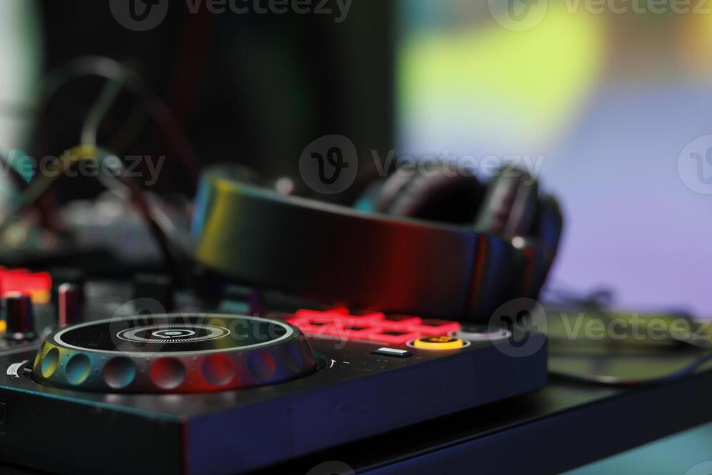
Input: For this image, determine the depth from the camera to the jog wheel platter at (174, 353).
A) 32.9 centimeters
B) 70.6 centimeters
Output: B) 70.6 centimeters
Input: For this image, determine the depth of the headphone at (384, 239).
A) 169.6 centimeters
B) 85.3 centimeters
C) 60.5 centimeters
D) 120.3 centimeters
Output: B) 85.3 centimeters
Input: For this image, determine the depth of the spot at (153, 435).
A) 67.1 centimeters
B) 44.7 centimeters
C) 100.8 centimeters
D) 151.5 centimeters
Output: A) 67.1 centimeters
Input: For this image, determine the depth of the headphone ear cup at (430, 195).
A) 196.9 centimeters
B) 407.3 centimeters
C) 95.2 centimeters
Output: C) 95.2 centimeters
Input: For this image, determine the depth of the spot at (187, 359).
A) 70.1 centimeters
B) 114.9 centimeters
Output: A) 70.1 centimeters
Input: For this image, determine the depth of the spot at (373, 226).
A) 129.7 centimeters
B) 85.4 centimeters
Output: B) 85.4 centimeters
